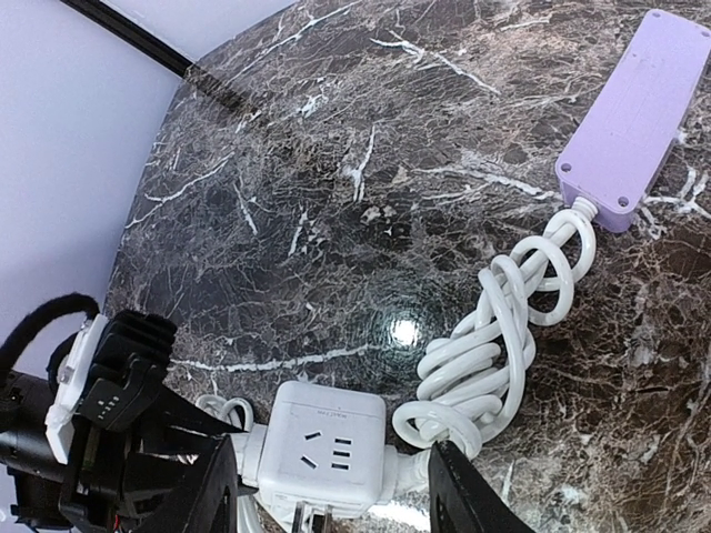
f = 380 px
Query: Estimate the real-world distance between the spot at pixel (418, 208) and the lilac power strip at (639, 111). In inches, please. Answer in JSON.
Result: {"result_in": 6.2}
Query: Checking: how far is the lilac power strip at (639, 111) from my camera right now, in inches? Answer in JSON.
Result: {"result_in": 6.0}
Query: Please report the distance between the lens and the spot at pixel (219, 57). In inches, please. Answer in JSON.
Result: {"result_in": 22.1}
